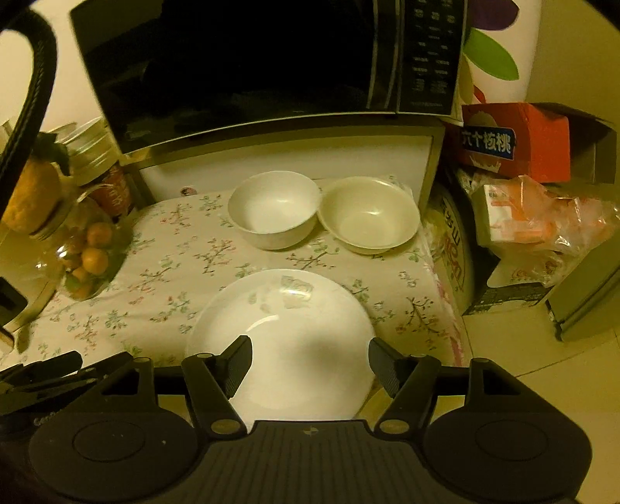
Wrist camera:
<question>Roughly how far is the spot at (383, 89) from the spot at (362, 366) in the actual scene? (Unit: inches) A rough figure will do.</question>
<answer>Approximately 12 inches</answer>
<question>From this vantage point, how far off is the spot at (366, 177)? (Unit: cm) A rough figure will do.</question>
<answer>Approximately 35 centimetres</answer>
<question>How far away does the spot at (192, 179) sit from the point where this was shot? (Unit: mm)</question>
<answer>Approximately 427 millimetres</answer>
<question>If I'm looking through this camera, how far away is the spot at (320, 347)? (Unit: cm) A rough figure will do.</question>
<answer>Approximately 28 centimetres</answer>
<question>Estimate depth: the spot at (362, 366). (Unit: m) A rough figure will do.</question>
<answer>Approximately 0.26 metres</answer>
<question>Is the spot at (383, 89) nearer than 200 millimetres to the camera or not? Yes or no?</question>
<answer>No</answer>
